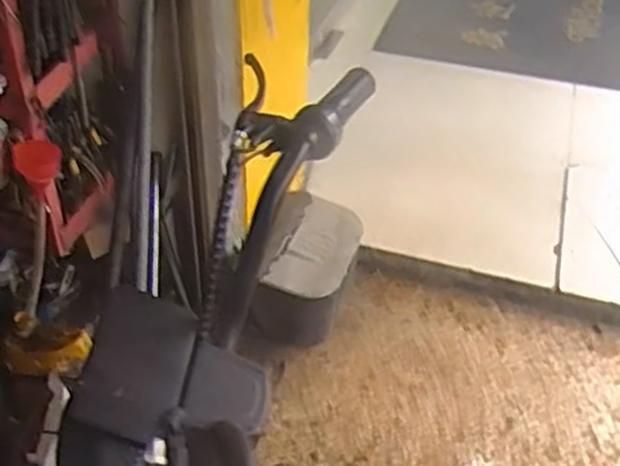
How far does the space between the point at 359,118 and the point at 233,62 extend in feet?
2.445

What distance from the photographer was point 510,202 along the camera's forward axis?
2.127 m

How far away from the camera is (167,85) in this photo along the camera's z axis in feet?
5.078

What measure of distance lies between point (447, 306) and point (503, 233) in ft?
1.065

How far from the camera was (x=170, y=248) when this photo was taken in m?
1.784

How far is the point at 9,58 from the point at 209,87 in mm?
400

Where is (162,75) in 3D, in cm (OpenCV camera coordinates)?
(-30.3, -32.3, 152.3)

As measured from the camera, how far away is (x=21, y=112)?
1307 millimetres

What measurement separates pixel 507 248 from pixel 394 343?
0.486 meters

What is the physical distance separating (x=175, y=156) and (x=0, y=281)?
483 mm

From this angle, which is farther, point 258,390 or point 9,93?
point 9,93

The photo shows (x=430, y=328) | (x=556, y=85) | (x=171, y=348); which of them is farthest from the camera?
(x=556, y=85)

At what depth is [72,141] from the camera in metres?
1.470

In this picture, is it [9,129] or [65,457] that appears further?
[9,129]

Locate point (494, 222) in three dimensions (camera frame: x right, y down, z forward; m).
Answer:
(0.512, -0.029, 2.091)

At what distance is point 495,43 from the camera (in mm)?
2788

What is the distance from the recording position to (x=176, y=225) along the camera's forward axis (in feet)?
5.770

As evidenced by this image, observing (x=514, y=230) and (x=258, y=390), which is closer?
(x=258, y=390)

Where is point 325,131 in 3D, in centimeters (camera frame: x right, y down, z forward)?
(1.4, -9.1, 67.3)

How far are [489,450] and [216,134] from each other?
0.893 m

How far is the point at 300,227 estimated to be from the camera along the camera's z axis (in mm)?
1808

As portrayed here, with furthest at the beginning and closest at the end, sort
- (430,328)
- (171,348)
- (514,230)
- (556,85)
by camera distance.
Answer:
1. (556,85)
2. (514,230)
3. (430,328)
4. (171,348)

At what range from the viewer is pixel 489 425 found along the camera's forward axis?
5.400 ft
